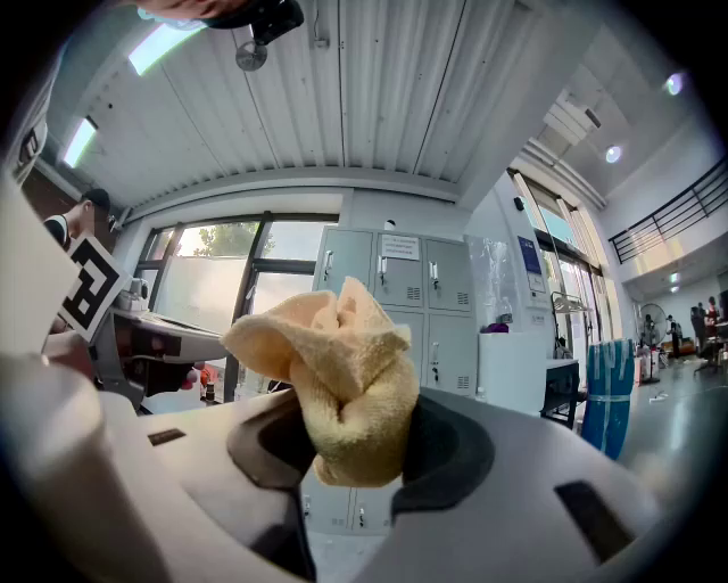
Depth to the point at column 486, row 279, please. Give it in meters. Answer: around 0.959 meters
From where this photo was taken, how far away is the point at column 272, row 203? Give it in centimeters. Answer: around 165.0 centimeters
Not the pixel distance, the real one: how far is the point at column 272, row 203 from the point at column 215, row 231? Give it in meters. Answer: around 0.899 meters
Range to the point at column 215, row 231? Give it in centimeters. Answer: around 171.8 centimeters
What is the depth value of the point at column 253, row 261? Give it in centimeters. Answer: around 157.3 centimeters
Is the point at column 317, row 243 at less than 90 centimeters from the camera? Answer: no
